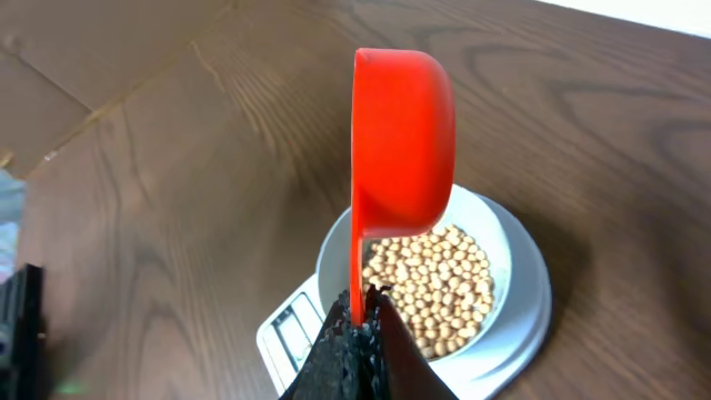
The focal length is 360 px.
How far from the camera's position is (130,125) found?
2.280 ft

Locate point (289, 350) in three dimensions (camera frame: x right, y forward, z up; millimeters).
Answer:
(-51, 292, -124)

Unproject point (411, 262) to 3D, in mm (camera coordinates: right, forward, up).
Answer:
(42, 252, -45)

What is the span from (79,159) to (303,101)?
52.0 cm

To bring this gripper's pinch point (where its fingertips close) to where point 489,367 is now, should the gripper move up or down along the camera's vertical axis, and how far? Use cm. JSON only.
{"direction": "down", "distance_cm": 6.6}

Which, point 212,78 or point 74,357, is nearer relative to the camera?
point 74,357

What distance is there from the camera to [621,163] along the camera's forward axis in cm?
28.2

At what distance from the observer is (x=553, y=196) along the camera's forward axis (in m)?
0.29

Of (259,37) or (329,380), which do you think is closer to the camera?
(329,380)

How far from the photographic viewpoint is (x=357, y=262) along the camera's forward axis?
0.295 feet

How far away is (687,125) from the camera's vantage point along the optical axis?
0.914ft

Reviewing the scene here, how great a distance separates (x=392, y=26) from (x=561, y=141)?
0.31 metres

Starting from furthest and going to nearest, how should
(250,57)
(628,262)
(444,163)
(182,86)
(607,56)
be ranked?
1. (182,86)
2. (250,57)
3. (607,56)
4. (628,262)
5. (444,163)

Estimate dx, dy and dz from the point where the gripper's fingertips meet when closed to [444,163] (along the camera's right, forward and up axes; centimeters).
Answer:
(2.6, 0.7, 4.4)

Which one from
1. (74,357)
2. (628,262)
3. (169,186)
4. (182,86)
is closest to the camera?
(628,262)

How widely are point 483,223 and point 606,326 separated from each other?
0.348 feet

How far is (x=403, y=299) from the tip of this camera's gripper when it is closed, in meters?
0.15

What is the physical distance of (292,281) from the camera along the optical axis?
34.8 centimetres

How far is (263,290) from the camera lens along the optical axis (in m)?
0.36

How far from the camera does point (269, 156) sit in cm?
46.7

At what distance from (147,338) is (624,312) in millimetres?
434

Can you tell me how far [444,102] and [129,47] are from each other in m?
0.88

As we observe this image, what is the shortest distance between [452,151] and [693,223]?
249 mm

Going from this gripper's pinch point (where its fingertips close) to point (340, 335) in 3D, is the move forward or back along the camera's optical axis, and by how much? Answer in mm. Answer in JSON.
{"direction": "back", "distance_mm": 18}

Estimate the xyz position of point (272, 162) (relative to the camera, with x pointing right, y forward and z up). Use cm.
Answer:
(-10.0, 45.8, 4.5)

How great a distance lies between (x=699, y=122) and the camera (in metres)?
0.28
